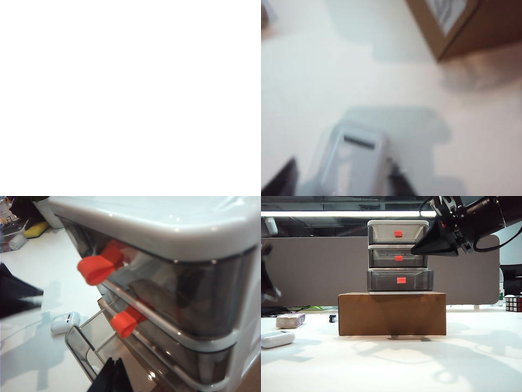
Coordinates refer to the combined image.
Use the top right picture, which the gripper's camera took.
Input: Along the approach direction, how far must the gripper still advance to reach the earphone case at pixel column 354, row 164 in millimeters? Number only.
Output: 48
